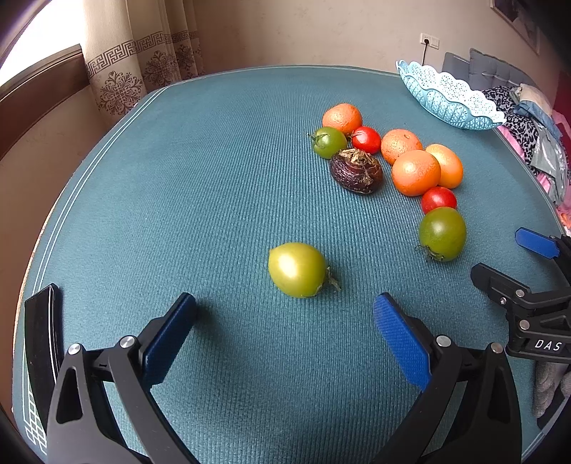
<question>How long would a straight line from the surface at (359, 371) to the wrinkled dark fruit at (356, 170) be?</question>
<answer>~5.0 inches</answer>
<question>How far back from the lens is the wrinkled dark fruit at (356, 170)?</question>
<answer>~5.6 inches</answer>
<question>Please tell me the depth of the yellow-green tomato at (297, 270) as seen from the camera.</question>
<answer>~4.0 inches</answer>
